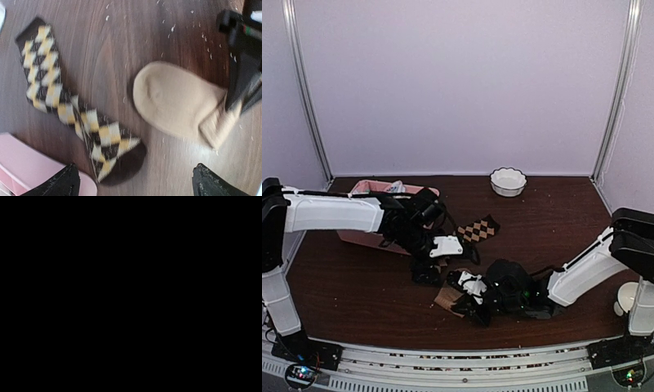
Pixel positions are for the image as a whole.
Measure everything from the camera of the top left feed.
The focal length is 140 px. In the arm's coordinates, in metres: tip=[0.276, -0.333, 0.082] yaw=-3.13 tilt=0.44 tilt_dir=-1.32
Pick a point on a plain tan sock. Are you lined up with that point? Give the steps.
Plain tan sock: pixel (180, 104)
Spot straight below the gripper: (142, 145)
Error right in the picture ~ 0.046 m
Error up in the picture ~ 0.050 m
Picture right, in the arm's axes = (cos(yaw), sin(yaw)) = (cos(-3.13), sin(-3.13)) = (-1.000, -0.012)
Picture up, in the arm's axes = (-sin(yaw), cos(yaw)) = (0.012, -1.000)
Move = error right * picture right + error up * picture up = 0.046 * (-1.000, -0.012) + 0.050 * (0.012, -1.000) = (-0.045, -0.051) m
Goal = tip + move = (0.276, -0.333) + (-0.045, -0.051) = (0.231, -0.384) m
Distance to move = sqrt((-0.045)**2 + (-0.051)**2) = 0.068 m
Lined up (within 0.02 m)? 0.068 >= 0.02, so no
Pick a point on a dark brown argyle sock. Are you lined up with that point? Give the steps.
Dark brown argyle sock: pixel (70, 106)
Spot straight below the gripper: (142, 145)
Error right in the picture ~ -0.083 m
Error up in the picture ~ 0.048 m
Picture right, in the arm's axes = (cos(yaw), sin(yaw)) = (cos(-3.13), sin(-3.13)) = (-1.000, -0.012)
Picture up, in the arm's axes = (-sin(yaw), cos(yaw)) = (0.012, -1.000)
Move = error right * picture right + error up * picture up = -0.083 * (-1.000, -0.012) + 0.048 * (0.012, -1.000) = (0.084, -0.047) m
Goal = tip + move = (0.276, -0.333) + (0.084, -0.047) = (0.360, -0.380) m
Distance to move = sqrt(0.084**2 + (-0.047)**2) = 0.096 m
Lined up (within 0.02 m)? 0.096 >= 0.02, so no
